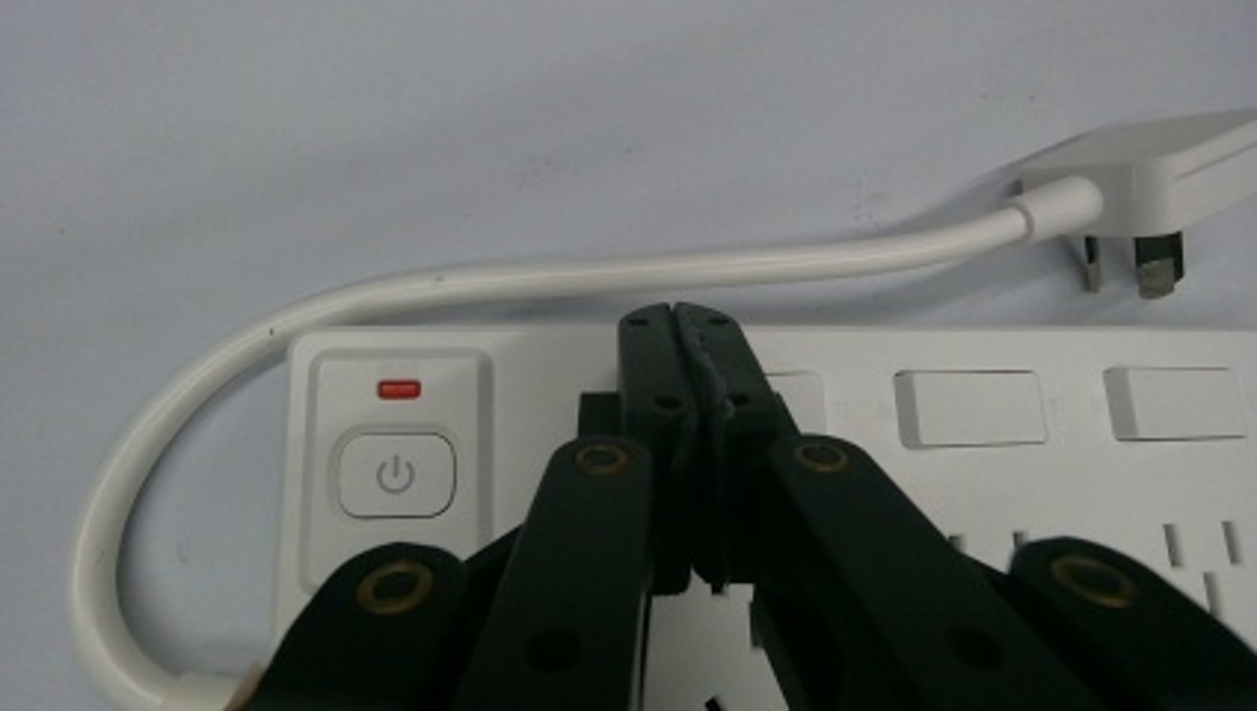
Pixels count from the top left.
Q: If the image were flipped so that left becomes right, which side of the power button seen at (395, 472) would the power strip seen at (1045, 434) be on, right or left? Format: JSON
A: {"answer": "left"}
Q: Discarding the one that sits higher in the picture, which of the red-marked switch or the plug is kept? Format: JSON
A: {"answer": "the red-marked switch"}
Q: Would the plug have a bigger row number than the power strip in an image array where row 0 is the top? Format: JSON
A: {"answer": "no"}
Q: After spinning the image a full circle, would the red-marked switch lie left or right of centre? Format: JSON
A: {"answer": "left"}
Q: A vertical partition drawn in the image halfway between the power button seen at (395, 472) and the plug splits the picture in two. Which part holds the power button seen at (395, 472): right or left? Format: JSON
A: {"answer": "left"}
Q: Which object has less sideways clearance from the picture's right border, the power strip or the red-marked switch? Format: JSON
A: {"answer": "the power strip"}
